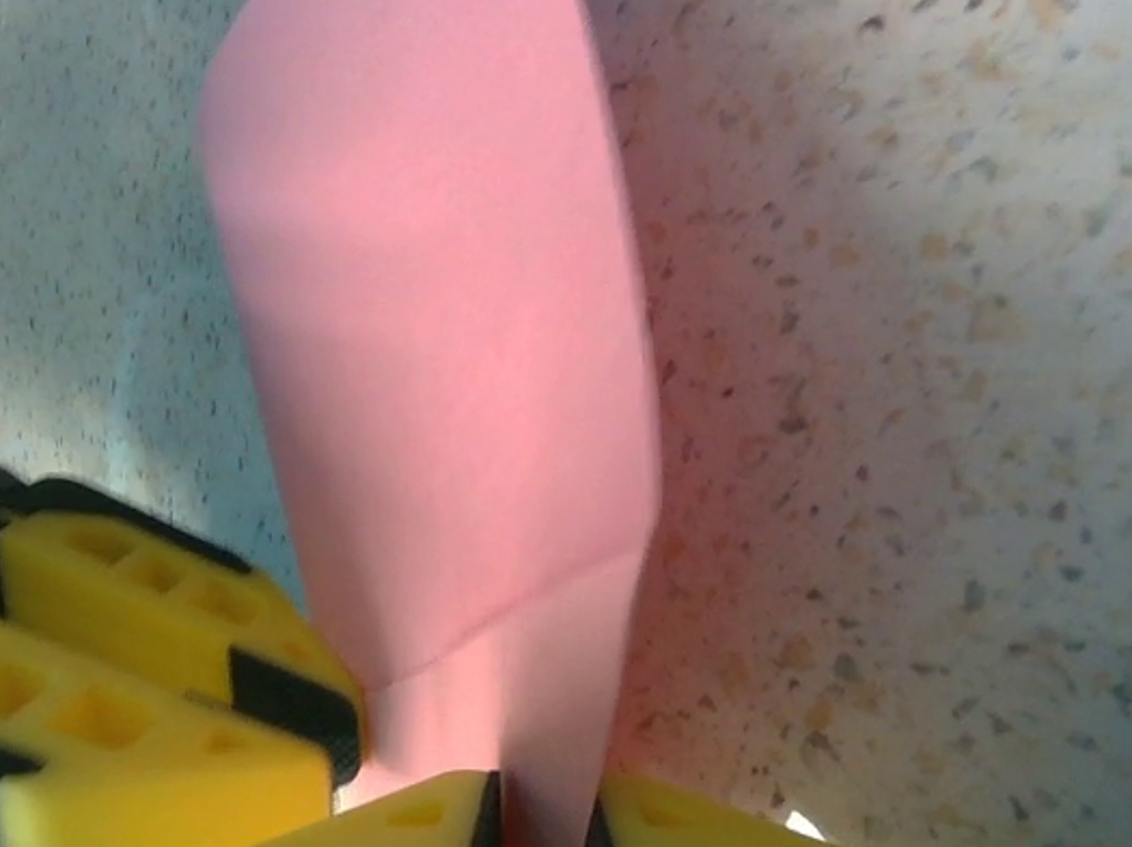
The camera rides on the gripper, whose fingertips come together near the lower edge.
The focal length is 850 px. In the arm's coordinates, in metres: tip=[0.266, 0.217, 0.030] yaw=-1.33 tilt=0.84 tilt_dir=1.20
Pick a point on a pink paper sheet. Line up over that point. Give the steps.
Pink paper sheet: pixel (410, 167)
Spot straight below the gripper: (564, 802)
Gap right in the image: about -0.039 m
Gap up in the image: about 0.086 m
Image right, in the arm's axes = (cos(yaw), sin(yaw)) = (cos(-1.33), sin(-1.33)) = (0.238, -0.971)
Image up, in the arm's axes = (-sin(yaw), cos(yaw)) = (0.971, 0.238)
Move = gap right * image right + gap up * image up = -0.039 * (0.238, -0.971) + 0.086 * (0.971, 0.238) = (0.074, 0.058) m
Goal = tip + move = (0.266, 0.217) + (0.074, 0.058) = (0.340, 0.275) m
Distance to move = sqrt(0.074^2 + 0.058^2) = 0.094 m
Lined up before moving (within 0.02 m)? 0.094 >= 0.02, so no
